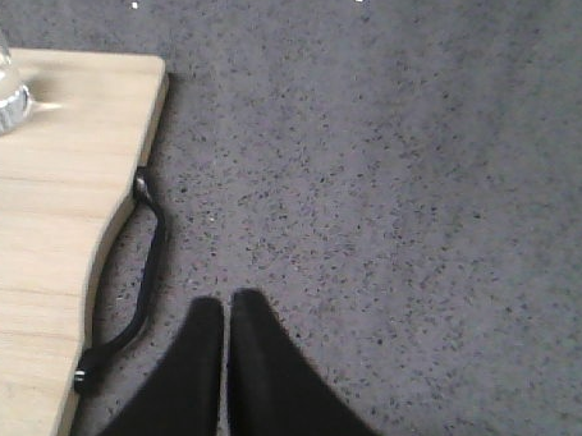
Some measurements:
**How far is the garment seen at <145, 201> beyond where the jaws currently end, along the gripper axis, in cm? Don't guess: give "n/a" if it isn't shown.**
n/a

